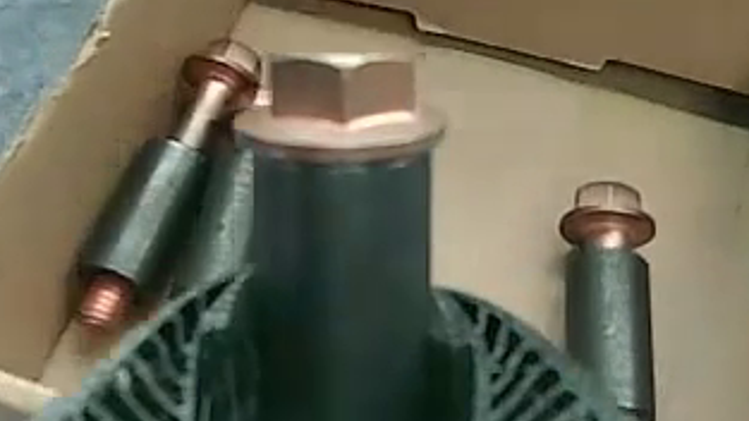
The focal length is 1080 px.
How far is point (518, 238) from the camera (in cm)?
24.8
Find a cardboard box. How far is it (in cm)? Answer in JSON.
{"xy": [656, 29], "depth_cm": 25.9}
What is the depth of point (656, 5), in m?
0.26
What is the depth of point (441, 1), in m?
0.28
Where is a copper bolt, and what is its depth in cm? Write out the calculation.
Location: (609, 216)
Opposite edges: (563, 215), (649, 215)
Size in pixels = 649 - 563 = 86 px
Real size ≈ 1.8 cm
Depth = focal length * real size / size in pixels = 1080 * 1.8 / 86 = 22.6 cm
